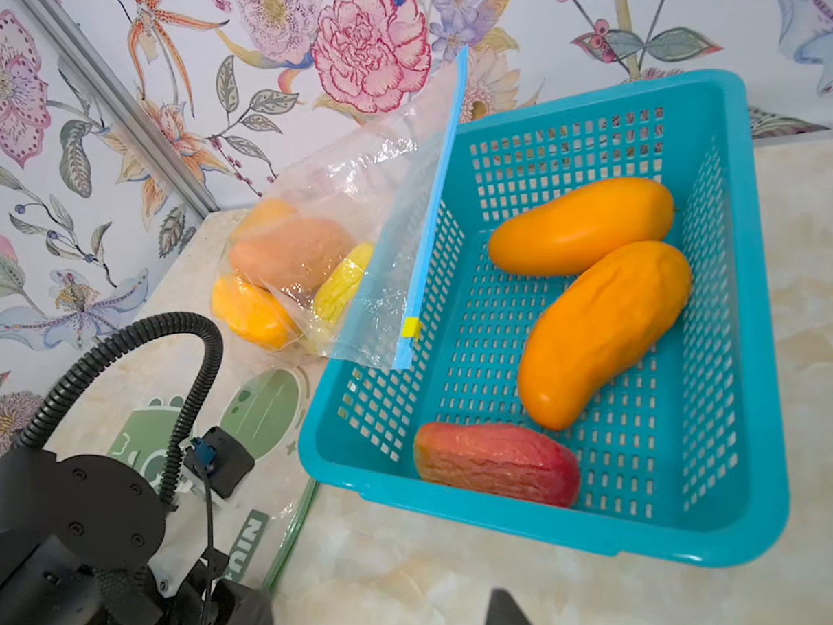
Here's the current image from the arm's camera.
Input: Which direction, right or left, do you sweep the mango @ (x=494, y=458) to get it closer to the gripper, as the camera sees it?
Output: left
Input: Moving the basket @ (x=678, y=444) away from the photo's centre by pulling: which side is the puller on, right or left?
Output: right
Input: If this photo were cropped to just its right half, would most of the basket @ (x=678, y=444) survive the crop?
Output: yes
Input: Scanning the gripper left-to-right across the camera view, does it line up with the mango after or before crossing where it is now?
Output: after
